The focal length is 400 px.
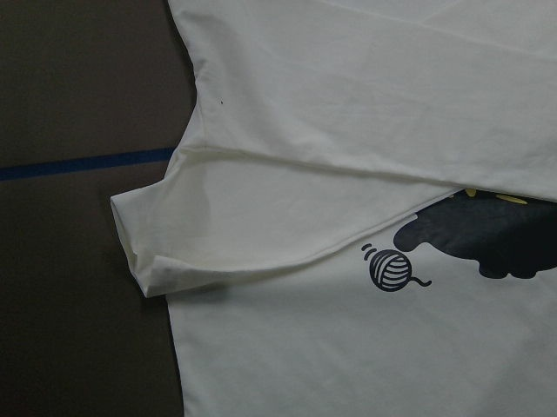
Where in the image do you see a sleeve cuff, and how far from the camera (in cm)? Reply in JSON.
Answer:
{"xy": [139, 261], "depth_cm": 28.9}

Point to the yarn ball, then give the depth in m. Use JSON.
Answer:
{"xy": [391, 269], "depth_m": 0.299}

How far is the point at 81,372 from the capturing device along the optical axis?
0.27 metres

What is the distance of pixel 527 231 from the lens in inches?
12.36

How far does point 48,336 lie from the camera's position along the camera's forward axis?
0.28 metres

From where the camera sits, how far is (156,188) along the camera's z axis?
30.3 centimetres

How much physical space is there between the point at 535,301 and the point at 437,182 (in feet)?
0.38

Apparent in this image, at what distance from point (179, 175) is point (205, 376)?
0.14m

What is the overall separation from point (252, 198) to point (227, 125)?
6.2 centimetres

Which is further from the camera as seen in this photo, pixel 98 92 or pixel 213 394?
pixel 98 92

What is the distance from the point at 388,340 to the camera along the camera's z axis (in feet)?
0.95

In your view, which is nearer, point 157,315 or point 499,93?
point 157,315

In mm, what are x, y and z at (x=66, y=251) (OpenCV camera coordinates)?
(-152, 29, 289)

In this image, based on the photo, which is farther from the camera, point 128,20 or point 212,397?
point 128,20

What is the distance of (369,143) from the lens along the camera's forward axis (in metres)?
0.32

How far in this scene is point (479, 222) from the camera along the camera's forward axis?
1.027ft

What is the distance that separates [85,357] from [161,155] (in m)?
0.15

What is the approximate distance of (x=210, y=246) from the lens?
29.6 cm

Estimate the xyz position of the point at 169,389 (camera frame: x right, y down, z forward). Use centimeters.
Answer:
(-7.4, 12.2, 27.4)
